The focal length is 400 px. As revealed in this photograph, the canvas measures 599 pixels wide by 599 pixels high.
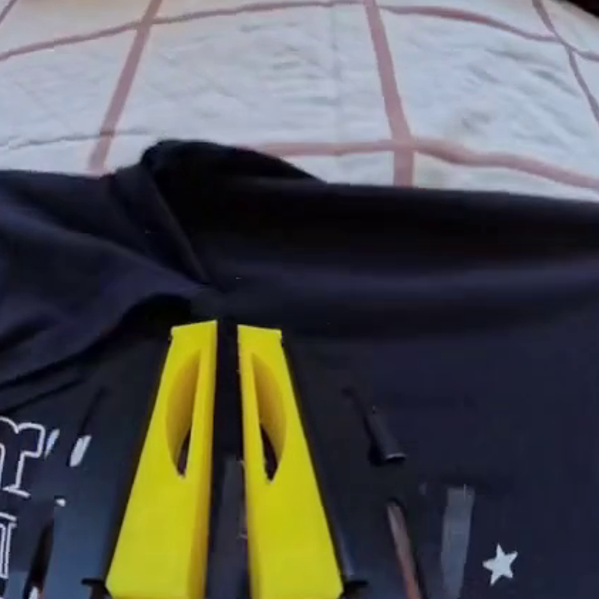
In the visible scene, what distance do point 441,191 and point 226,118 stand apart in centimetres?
12.4

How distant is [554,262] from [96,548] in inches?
8.94

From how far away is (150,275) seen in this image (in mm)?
174

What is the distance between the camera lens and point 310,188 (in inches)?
7.14

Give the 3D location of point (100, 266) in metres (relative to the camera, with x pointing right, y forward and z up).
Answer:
(-0.093, 0.172, 0.018)

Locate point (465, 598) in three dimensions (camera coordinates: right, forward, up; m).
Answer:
(0.079, 0.133, -0.123)

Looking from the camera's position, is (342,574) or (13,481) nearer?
(342,574)

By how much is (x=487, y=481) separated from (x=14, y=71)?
42.2 centimetres

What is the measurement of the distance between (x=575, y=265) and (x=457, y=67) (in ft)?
0.498

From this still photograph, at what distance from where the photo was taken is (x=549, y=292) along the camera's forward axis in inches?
7.25

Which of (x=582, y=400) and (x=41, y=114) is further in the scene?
(x=41, y=114)

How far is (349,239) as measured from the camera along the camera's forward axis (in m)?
0.185

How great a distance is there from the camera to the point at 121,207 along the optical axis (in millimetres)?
181

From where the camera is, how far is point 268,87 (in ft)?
0.755

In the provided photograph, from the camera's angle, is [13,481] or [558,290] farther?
[558,290]

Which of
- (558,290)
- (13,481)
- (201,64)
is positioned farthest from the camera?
(201,64)

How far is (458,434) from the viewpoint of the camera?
0.526 ft

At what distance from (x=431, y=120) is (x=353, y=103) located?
4.6 cm

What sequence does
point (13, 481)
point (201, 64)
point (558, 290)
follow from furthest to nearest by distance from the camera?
1. point (201, 64)
2. point (558, 290)
3. point (13, 481)

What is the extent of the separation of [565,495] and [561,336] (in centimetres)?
7.6

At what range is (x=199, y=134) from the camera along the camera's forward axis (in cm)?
21.6

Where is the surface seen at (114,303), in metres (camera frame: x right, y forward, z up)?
(-0.084, 0.170, 0.000)

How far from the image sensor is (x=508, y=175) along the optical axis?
21.3 centimetres
